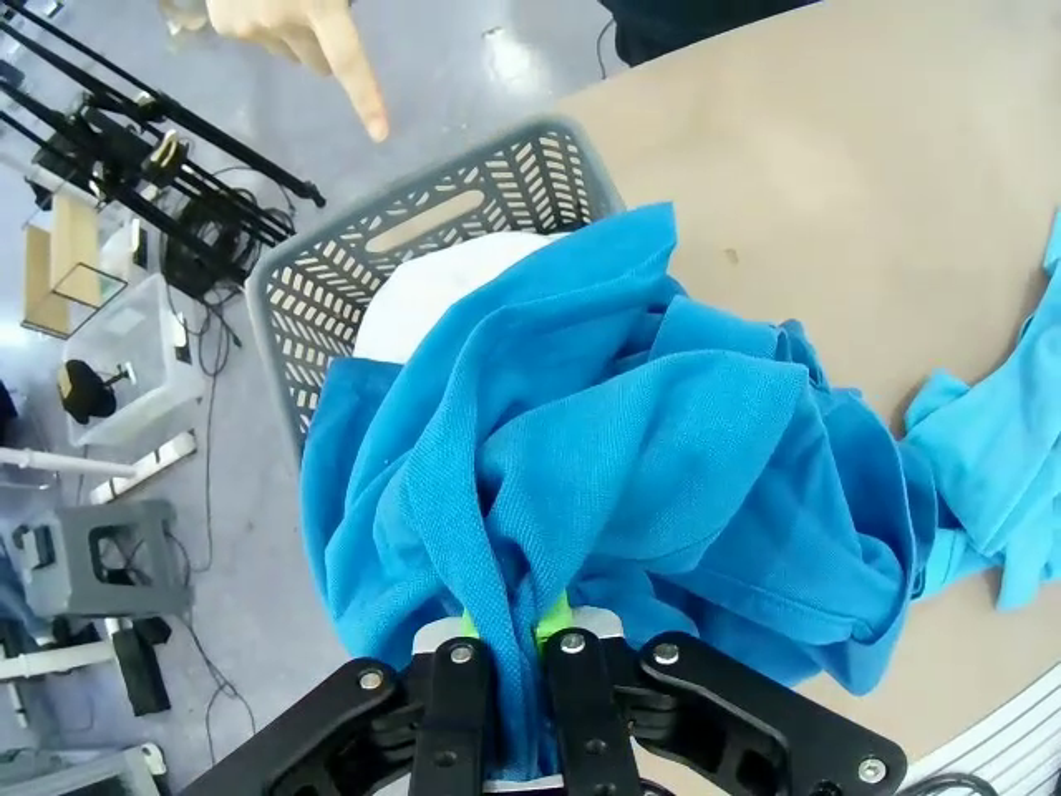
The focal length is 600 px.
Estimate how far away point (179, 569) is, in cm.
149.3
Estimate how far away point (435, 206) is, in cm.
35.8
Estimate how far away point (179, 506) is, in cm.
152.1
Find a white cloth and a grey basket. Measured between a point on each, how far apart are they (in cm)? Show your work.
White cloth: pixel (425, 286), depth ≈ 39.2 cm
Grey basket: pixel (539, 178), depth ≈ 36.5 cm
Gap across the image ≈ 10.0 cm
Depth gap = 39.2 - 36.5 = 2.7 cm
Distance = √(gap across the image² + depth gap²) = √(10.0² + 2.7²) = 10.4 cm
